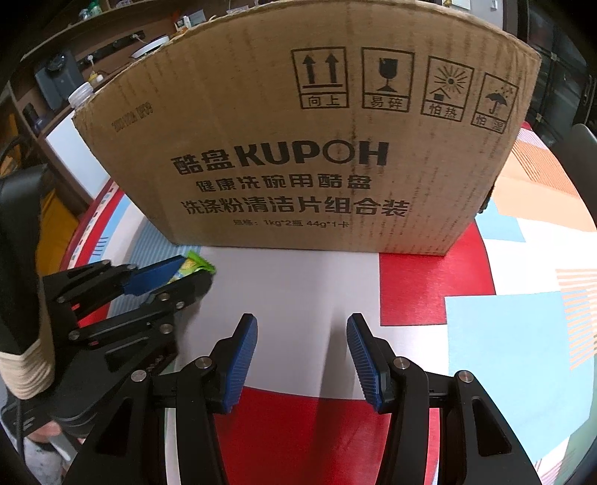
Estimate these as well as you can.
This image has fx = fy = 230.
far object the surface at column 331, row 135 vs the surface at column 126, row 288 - The surface at column 126, row 288
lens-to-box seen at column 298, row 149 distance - 0.085 metres
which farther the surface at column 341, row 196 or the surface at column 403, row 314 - The surface at column 403, row 314
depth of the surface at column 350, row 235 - 0.138 metres
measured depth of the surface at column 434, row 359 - 0.115 metres
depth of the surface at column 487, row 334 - 0.113 metres
